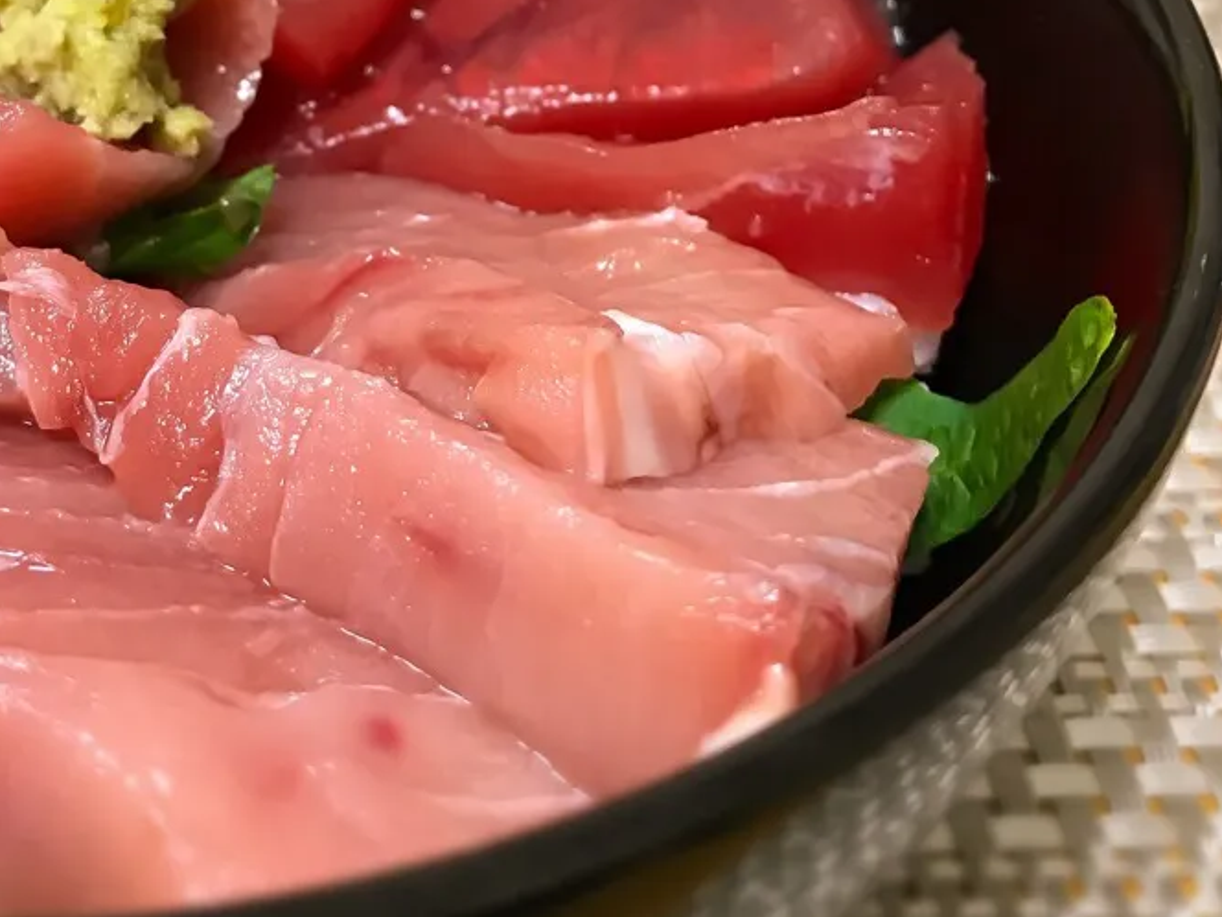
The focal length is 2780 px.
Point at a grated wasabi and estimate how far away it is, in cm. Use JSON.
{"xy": [83, 6], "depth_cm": 25.3}
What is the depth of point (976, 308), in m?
0.260
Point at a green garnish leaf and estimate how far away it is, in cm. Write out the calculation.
Location: (991, 426)
Opposite edges: (911, 533), (1116, 315)
Span in the image = √((1116 − 911)² + (533 − 315)²) = 299 px
Physical span ≈ 2.5 cm
Distance from the camera = focal length × physical span / span in the image = 2780 × 2.5 / 299 = 23.2 cm
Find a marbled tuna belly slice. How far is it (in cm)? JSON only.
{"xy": [172, 781], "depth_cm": 20.1}
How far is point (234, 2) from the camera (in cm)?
26.7
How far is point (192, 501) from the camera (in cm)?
23.0
